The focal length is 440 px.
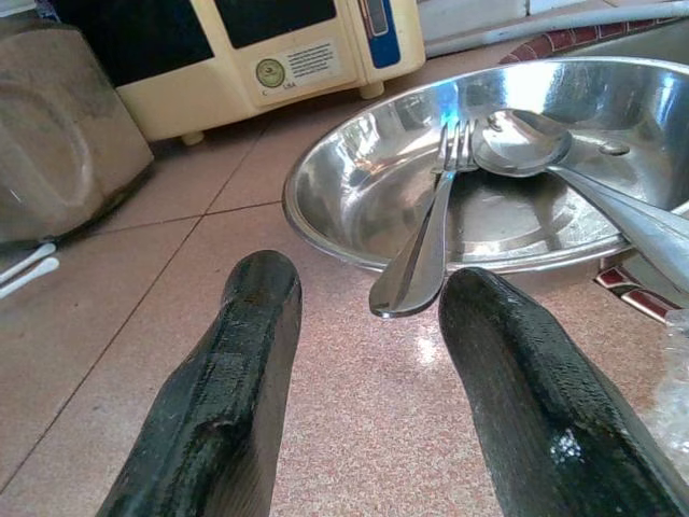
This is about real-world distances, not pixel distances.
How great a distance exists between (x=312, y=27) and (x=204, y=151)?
5.27 inches

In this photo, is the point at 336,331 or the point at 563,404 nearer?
the point at 563,404

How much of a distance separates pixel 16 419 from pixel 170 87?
0.24 m

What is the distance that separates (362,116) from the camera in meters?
0.22

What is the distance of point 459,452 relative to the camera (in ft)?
0.35

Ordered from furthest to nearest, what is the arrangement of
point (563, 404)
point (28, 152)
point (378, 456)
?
1. point (28, 152)
2. point (378, 456)
3. point (563, 404)

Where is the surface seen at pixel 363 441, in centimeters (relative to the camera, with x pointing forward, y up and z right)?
(11.9, -5.1, 0.5)

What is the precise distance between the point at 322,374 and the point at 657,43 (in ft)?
1.16

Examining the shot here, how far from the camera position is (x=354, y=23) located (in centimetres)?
27.4

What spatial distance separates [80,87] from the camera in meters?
0.28

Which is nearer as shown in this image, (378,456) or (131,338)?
(378,456)

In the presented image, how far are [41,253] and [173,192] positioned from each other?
91 mm

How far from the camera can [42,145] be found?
0.832 ft

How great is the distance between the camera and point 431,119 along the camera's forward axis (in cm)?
22.9

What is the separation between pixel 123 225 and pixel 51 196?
4.3cm

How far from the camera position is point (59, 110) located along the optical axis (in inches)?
10.32

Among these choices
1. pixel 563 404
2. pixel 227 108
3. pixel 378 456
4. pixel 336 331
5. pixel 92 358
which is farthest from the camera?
pixel 227 108

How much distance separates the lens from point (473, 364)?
0.294 ft

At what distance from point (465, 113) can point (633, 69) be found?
7.4 centimetres

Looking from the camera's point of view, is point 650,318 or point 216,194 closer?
point 650,318

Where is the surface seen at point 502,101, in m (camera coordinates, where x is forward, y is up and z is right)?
(0.223, 0.080, 0.080)

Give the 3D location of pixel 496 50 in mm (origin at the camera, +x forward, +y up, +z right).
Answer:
(348, 168, 122)

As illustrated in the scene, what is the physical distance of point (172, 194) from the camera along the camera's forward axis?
11.87 inches
